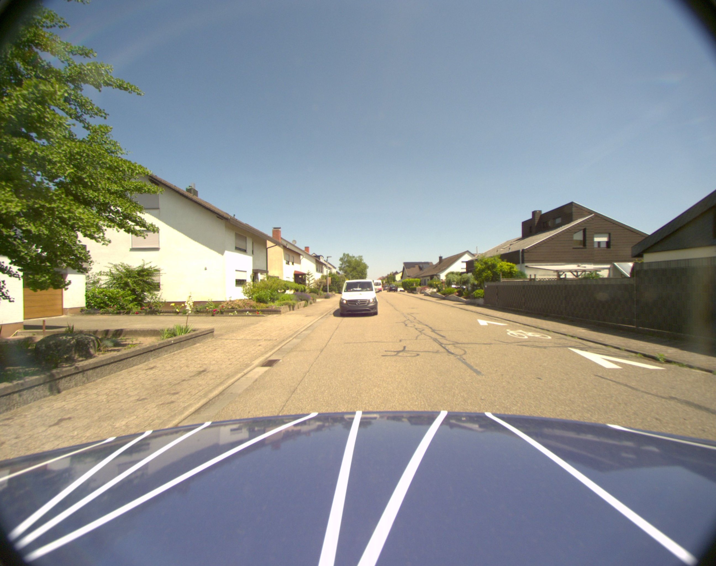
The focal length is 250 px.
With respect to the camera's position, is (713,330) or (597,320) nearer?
(713,330)

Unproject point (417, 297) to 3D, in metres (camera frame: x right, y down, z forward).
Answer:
(6.24, 1.24, 27.18)

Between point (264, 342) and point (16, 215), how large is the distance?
17.8 feet

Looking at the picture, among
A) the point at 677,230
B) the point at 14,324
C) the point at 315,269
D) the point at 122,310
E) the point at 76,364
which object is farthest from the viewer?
the point at 315,269

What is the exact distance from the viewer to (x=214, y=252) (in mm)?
16933

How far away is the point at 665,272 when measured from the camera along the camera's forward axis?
6.42 metres

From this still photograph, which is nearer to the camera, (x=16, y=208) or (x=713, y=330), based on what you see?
(x=16, y=208)

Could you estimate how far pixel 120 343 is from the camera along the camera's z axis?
6982 mm

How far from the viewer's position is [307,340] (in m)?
7.90

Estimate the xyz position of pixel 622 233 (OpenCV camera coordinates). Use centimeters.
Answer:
(2168, -430, 2070)

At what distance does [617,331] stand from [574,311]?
1.97m

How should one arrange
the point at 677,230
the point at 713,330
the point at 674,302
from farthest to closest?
the point at 677,230
the point at 674,302
the point at 713,330

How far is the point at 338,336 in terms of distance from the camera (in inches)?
327

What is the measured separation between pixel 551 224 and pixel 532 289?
16.3 m

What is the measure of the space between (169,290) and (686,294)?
23442mm

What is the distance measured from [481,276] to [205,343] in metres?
16.3

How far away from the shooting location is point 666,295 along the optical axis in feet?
20.9

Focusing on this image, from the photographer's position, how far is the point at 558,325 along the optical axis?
28.2ft

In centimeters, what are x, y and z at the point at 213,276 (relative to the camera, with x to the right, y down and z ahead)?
(-984, -60, 1697)

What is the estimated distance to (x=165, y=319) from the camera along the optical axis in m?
12.3

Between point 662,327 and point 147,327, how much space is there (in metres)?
16.7

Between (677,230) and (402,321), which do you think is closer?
(402,321)

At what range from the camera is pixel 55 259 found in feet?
15.7
